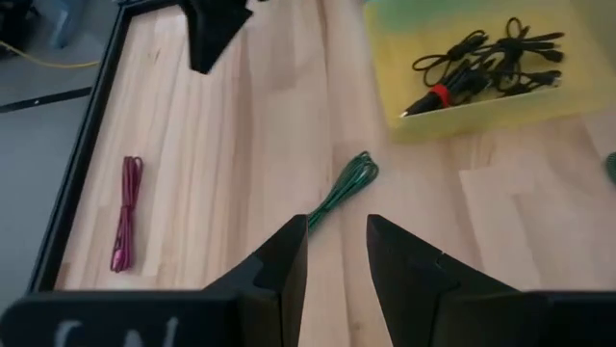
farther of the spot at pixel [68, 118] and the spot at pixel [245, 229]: the spot at pixel [68, 118]
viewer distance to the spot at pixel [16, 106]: 2168 mm
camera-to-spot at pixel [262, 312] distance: 49 mm
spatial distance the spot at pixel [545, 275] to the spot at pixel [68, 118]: 2514 mm
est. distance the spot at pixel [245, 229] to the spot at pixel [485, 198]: 274 mm
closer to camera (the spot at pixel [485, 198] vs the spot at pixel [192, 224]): the spot at pixel [485, 198]
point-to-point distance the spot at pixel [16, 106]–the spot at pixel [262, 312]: 2997 mm
